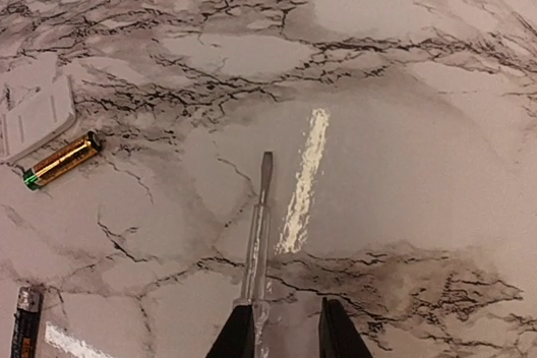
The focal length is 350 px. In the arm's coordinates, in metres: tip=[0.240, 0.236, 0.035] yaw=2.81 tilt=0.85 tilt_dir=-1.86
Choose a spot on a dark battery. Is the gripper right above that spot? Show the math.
Dark battery: pixel (27, 310)
Spot straight below the gripper: (289, 308)
Gap right in the image ≈ -0.113 m
Gap up in the image ≈ -0.012 m
Image right, in the arm's axes = (cos(yaw), sin(yaw)) = (cos(2.81), sin(2.81)) = (-0.946, 0.326)
Image up, in the arm's axes = (-sin(yaw), cos(yaw)) = (-0.326, -0.946)
Move = gap right × image right + gap up × image up = -0.113 × (-0.946, 0.326) + (-0.012) × (-0.326, -0.946) = (0.111, -0.025) m
Target = tip + move = (0.240, 0.236) + (0.111, -0.025) = (0.351, 0.211) m
Length of the move = √(0.111² + (-0.025)²) = 0.114 m
Lined up (within 0.02 m)? 0.114 ≥ 0.02, so no
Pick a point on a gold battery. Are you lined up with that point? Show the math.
Gold battery: pixel (86, 145)
Spot straight below the gripper: (289, 308)
Gap right in the image ≈ -0.087 m
Gap up in the image ≈ 0.063 m
Image right, in the arm's axes = (cos(yaw), sin(yaw)) = (cos(2.81), sin(2.81)) = (-0.946, 0.326)
Image up, in the arm's axes = (-sin(yaw), cos(yaw)) = (-0.326, -0.946)
Move = gap right × image right + gap up × image up = -0.087 × (-0.946, 0.326) + 0.063 × (-0.326, -0.946) = (0.062, -0.088) m
Target = tip + move = (0.240, 0.236) + (0.062, -0.088) = (0.302, 0.148) m
Length of the move = √(0.062² + (-0.088)²) = 0.108 m
Lined up (within 0.02 m)? 0.108 ≥ 0.02, so no
